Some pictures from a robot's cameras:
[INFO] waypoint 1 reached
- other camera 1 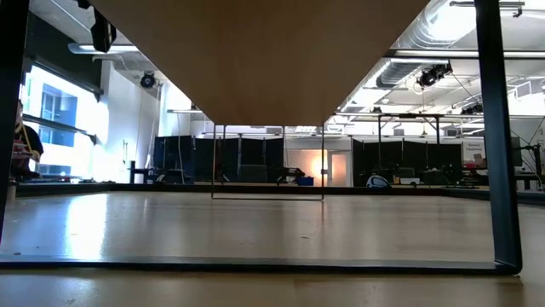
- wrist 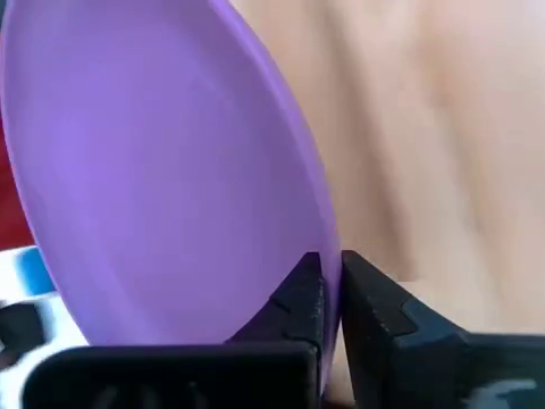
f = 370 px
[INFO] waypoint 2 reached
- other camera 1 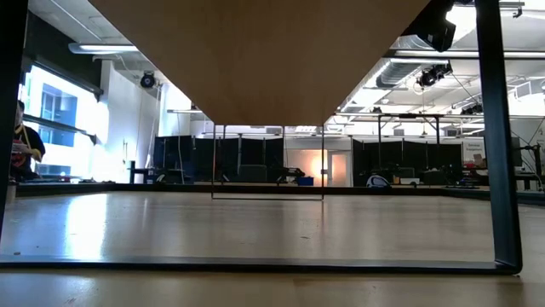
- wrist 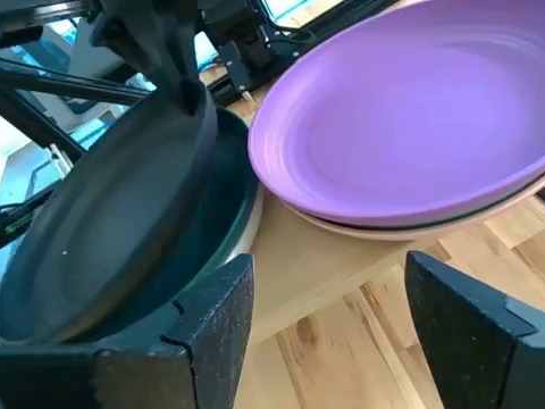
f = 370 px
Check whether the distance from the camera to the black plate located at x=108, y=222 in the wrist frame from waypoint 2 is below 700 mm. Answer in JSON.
{"estimate": true}
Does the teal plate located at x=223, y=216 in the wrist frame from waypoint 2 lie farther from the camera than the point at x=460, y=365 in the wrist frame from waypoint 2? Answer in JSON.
{"estimate": true}
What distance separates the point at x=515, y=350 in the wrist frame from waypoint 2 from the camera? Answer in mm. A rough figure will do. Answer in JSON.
{"estimate_mm": 58}
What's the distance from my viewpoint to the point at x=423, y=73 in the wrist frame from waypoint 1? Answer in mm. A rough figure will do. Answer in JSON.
{"estimate_mm": 161}
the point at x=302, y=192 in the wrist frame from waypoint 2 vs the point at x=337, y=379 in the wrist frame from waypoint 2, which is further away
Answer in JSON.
{"estimate": "point at x=337, y=379 in the wrist frame from waypoint 2"}
